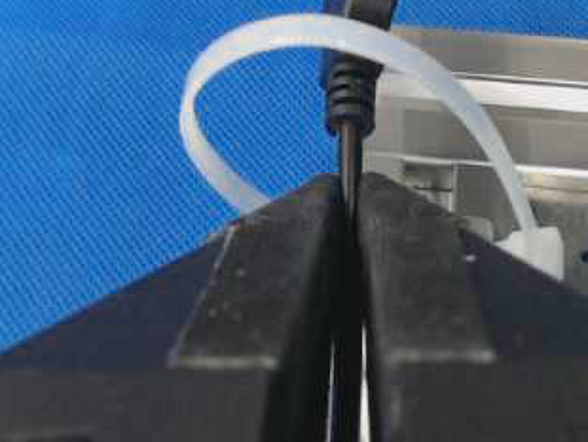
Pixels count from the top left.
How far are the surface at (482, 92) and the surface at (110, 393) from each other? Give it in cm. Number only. 12.7
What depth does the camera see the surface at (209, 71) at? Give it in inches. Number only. 5.8
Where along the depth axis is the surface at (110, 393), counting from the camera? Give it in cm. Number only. 8.0
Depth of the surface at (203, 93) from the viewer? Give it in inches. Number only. 9.3
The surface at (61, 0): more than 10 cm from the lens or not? yes
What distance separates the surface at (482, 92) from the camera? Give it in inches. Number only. 7.7
